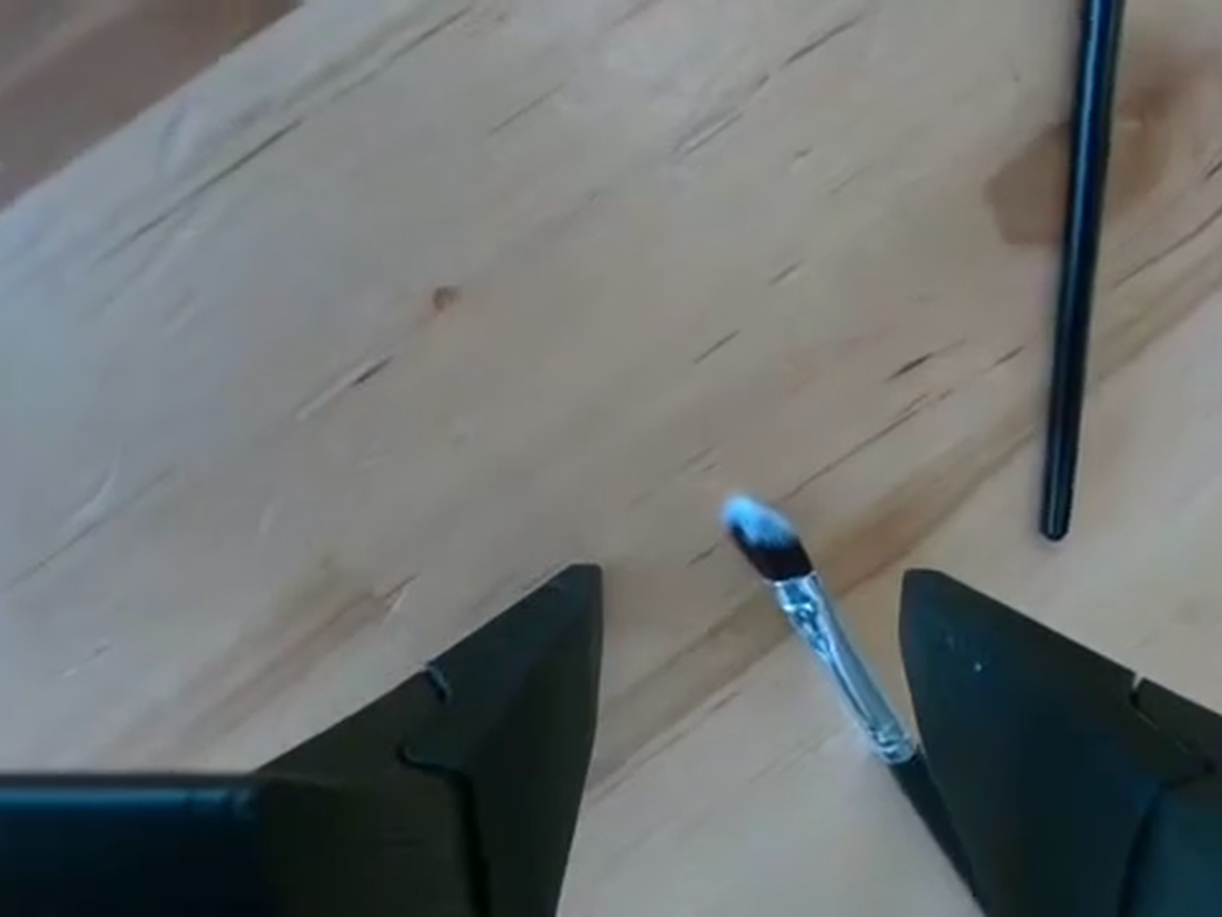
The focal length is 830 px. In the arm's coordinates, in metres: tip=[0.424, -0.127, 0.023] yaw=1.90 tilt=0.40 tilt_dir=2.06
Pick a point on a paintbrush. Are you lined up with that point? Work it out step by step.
Paintbrush: at (815, 627)
Spot straight below the gripper: (726, 589)
Error right in the picture ≈ 0.014 m
Error up in the picture ≈ -0.008 m
Picture right, in the arm's axes = (cos(yaw), sin(yaw)) = (cos(1.90), sin(1.90)) = (-0.323, 0.946)
Picture up, in the arm's axes = (-sin(yaw), cos(yaw)) = (-0.946, -0.323)
Move = error right × picture right + error up × picture up = 0.014 × (-0.323, 0.946) + (-0.008) × (-0.946, -0.323) = (0.003, 0.016) m
Goal = tip + move = (0.424, -0.127) + (0.003, 0.016) = (0.427, -0.111) m
Length of the move = √(0.003² + 0.016²) = 0.016 m
Lined up (within 0.02 m)? 0.016 < 0.02, so yes
